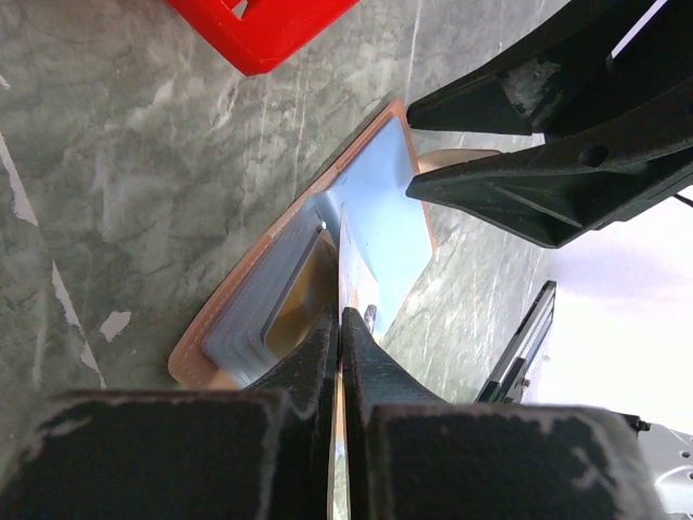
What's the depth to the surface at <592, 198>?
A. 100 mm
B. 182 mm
B
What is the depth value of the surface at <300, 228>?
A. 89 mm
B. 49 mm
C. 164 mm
C
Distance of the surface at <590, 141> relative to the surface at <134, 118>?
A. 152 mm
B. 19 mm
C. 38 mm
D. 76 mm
A
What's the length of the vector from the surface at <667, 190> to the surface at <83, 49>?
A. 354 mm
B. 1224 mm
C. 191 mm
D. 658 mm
C
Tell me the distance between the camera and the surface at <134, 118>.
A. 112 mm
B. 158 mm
A
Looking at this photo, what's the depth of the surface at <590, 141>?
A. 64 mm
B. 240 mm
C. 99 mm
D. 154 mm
D
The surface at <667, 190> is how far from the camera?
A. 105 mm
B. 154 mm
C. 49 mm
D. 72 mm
B
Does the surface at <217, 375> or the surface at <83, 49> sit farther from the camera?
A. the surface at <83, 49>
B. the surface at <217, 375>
B
